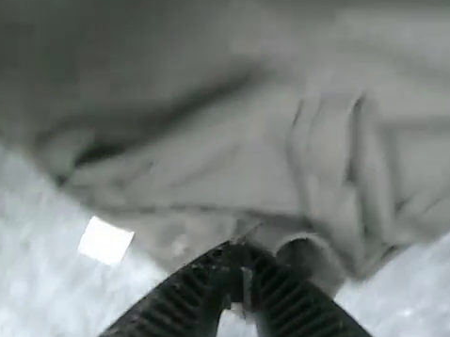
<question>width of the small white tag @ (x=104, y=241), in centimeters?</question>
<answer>1.8 centimeters</answer>
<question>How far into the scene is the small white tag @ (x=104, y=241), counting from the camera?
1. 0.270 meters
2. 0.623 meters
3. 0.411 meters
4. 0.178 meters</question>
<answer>4</answer>
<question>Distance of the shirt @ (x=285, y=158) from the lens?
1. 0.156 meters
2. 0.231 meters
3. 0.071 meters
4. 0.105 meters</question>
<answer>1</answer>
